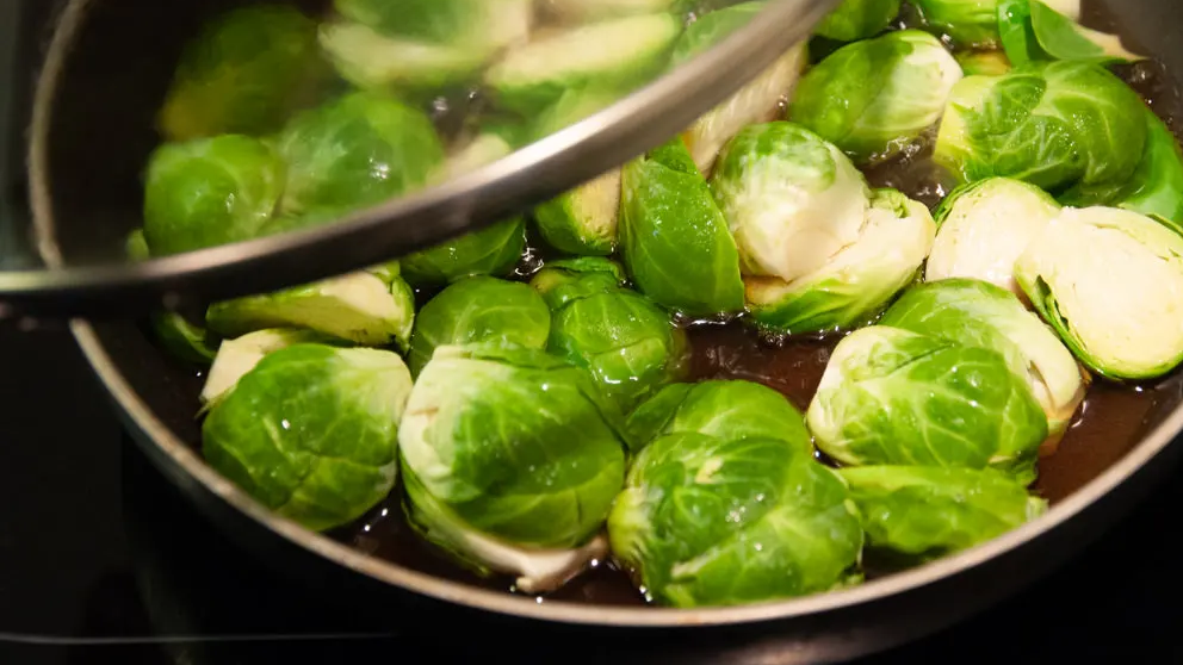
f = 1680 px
Let me know the depth of the halved brussels sprout at <509, 460>.

The halved brussels sprout at <509, 460> sits about 0.259 m away.

Determine the additional camera distance of the point at <928, 178> over the point at <478, 19>.

It's 0.079 m farther away.

Estimate how far from the lens the point at <587, 325> is.

The depth is 0.287 m.

Range to the brussels sprout at <732, 502>?

It's 0.257 m away.

How far is the point at <754, 486> from me, looking through this camera?

The depth is 0.258 m.

